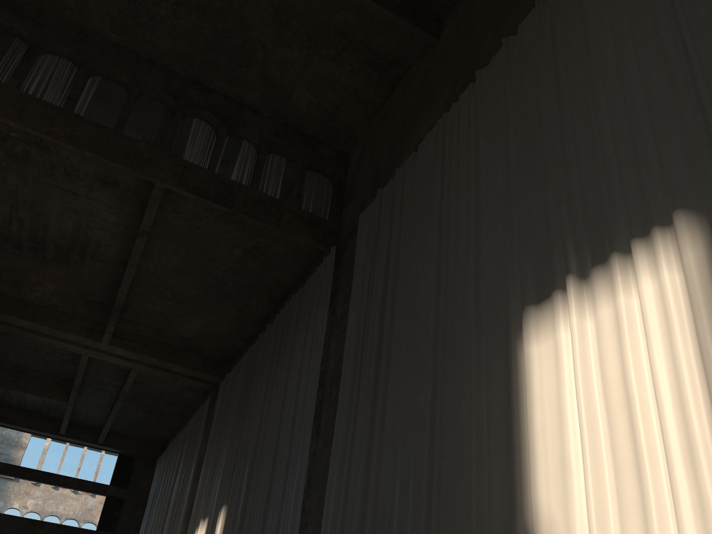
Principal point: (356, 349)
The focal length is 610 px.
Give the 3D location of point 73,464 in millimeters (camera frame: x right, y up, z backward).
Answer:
(-22850, -9312, -49399)

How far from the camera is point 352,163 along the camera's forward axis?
13.2 meters

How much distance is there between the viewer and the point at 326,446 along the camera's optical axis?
9612 mm

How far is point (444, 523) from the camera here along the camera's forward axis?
584 cm

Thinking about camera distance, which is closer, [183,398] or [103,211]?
[103,211]

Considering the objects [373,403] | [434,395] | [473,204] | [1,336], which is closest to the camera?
[434,395]

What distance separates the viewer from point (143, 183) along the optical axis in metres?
11.9

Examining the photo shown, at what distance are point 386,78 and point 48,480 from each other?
19684 millimetres

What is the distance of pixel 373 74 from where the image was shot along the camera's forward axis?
11.8m

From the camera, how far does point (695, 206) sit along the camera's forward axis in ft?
14.4

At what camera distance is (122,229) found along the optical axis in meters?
13.1

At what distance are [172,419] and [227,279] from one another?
10.1 m

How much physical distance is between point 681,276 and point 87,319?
1572 cm

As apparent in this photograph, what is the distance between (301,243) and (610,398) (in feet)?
30.9

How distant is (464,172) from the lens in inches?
307

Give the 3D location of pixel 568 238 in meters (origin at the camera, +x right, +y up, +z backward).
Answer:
(1.89, 0.99, -5.44)

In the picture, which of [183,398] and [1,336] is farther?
[183,398]

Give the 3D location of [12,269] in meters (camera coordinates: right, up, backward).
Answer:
(-8.38, 1.96, -14.92)

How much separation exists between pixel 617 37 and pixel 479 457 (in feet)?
13.6

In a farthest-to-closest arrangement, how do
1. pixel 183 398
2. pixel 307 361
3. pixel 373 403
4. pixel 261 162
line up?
pixel 183 398, pixel 261 162, pixel 307 361, pixel 373 403

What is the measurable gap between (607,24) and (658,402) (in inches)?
160

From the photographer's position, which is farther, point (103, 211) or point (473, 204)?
point (103, 211)

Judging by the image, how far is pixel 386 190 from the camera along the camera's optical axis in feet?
33.6
